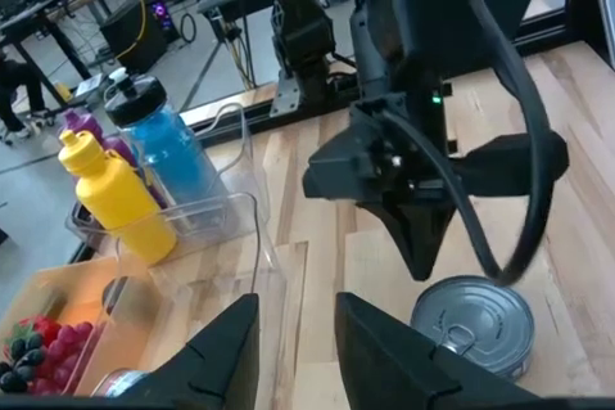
1. If the robot grabbed at the view's centre and missed the bottle at pixel [111, 192], which way should the next attempt move, right or left?
Left.
2. If a grasp were aimed at the exact centre of this view, on which side of the gripper would the bottle at pixel [111, 192] be, right or left?
Left.
